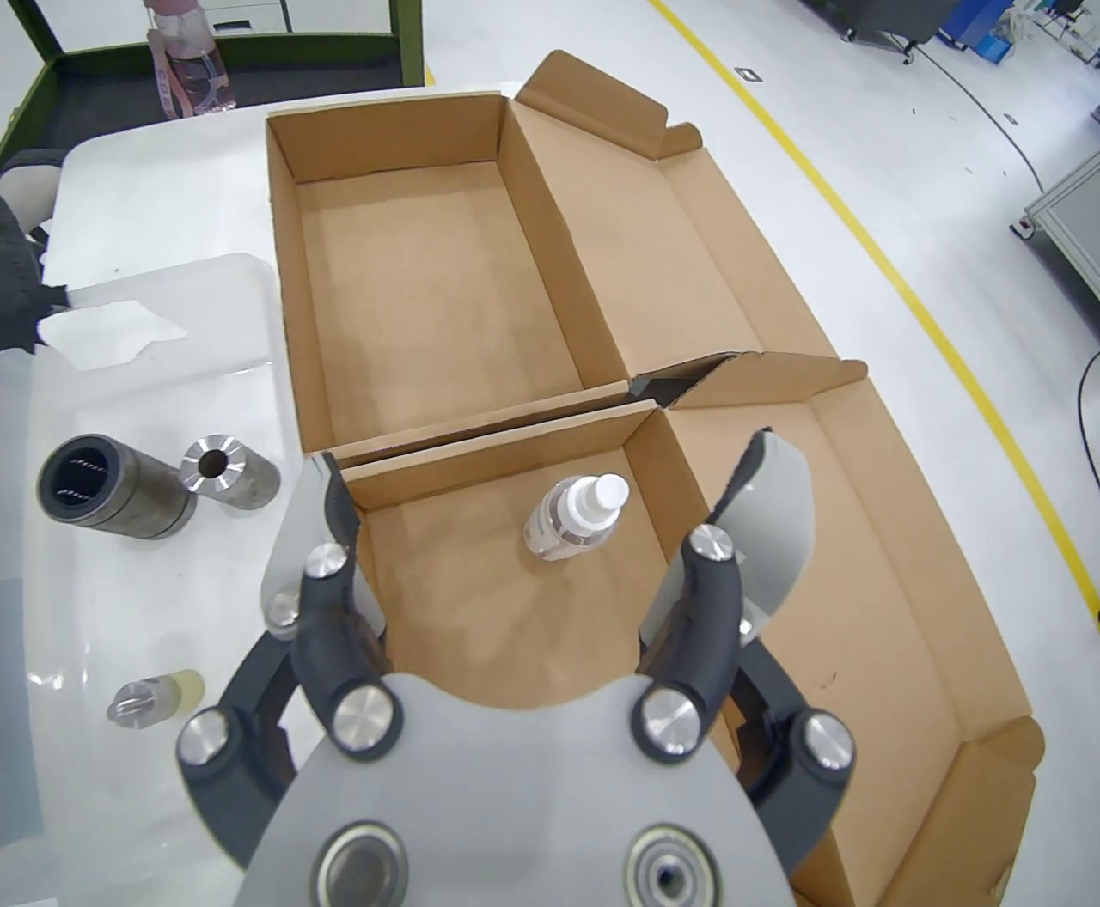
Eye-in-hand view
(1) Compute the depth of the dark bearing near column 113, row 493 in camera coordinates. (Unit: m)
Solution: 0.212
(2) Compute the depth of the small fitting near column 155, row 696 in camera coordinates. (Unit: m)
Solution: 0.203
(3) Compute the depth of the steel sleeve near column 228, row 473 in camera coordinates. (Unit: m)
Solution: 0.243
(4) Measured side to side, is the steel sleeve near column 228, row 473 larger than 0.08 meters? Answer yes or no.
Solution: No
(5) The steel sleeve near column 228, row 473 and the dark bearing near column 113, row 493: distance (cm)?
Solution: 5.5
